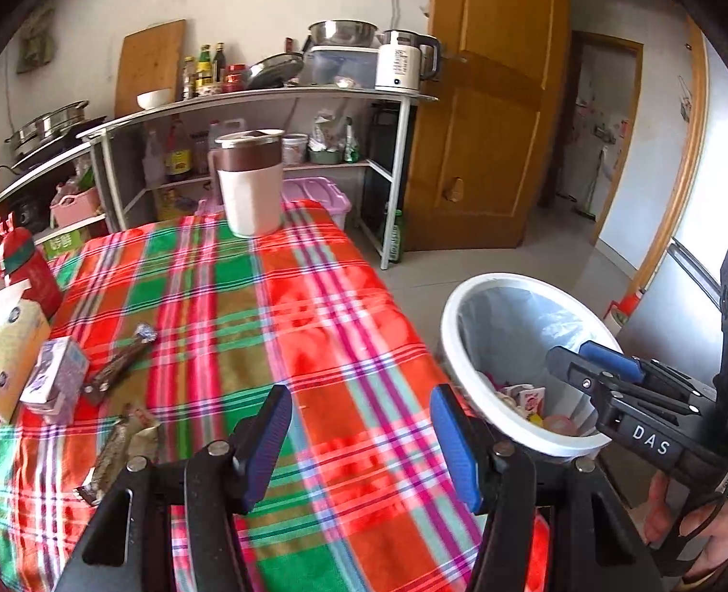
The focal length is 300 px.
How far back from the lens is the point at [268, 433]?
8.4 cm
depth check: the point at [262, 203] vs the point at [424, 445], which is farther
The point at [262, 203]
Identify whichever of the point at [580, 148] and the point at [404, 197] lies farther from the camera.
The point at [580, 148]
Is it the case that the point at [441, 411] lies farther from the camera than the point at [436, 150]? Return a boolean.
False
